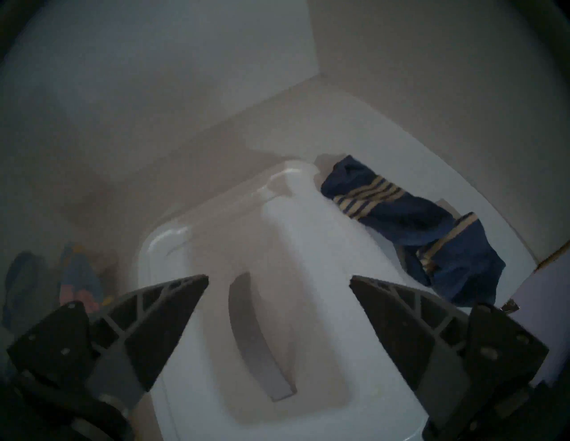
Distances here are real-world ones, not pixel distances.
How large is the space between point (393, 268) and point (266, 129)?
32.3cm

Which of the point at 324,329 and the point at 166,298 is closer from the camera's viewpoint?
the point at 166,298

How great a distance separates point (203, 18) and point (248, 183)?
293 millimetres

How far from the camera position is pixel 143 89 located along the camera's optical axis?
13.51 inches

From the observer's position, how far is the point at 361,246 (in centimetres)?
23.3

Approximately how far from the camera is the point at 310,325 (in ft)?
0.68

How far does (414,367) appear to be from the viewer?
62 mm

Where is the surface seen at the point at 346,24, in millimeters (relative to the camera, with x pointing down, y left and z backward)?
(-304, -102, -290)

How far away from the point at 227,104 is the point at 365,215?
0.37 m

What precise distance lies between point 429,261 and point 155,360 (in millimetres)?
223

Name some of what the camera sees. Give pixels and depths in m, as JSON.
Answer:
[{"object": "lid", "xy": [308, 246], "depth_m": 0.248}, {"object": "grey arched handle", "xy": [259, 339], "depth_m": 0.177}]

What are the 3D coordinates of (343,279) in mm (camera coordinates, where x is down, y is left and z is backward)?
(64, -63, -220)

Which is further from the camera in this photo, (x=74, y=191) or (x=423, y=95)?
(x=74, y=191)

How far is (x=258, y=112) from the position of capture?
43.9 centimetres

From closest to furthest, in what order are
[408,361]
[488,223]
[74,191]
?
1. [408,361]
2. [488,223]
3. [74,191]

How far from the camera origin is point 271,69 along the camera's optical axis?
0.42m

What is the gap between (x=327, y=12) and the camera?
0.31 meters

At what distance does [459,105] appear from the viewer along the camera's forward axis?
20.6cm
